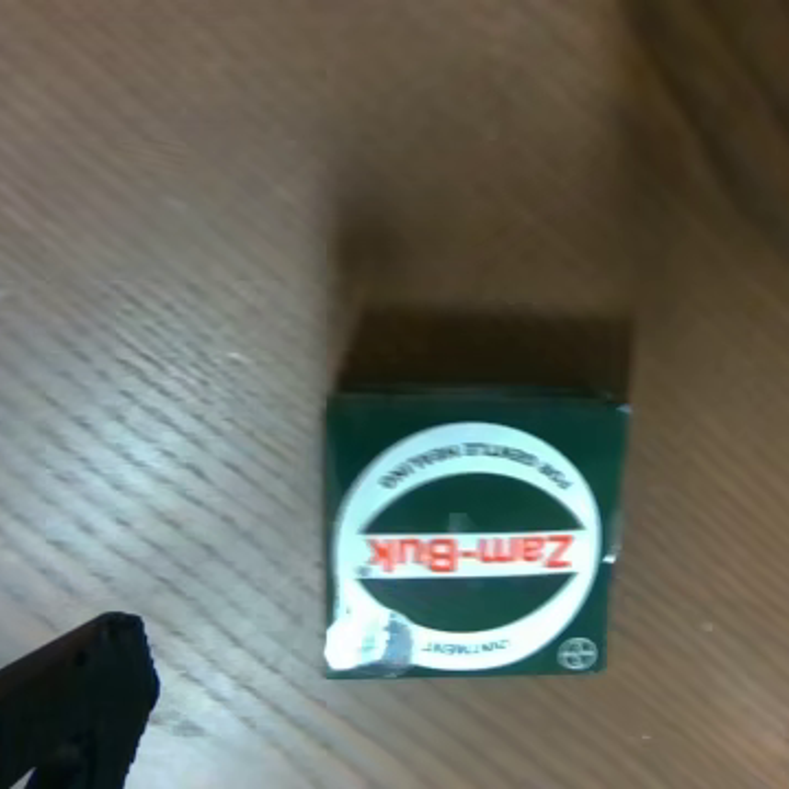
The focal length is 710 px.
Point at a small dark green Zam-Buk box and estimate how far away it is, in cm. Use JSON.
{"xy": [474, 472], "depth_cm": 14.2}
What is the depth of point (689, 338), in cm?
17.1
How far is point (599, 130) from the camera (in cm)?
15.9
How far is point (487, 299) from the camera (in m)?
0.163
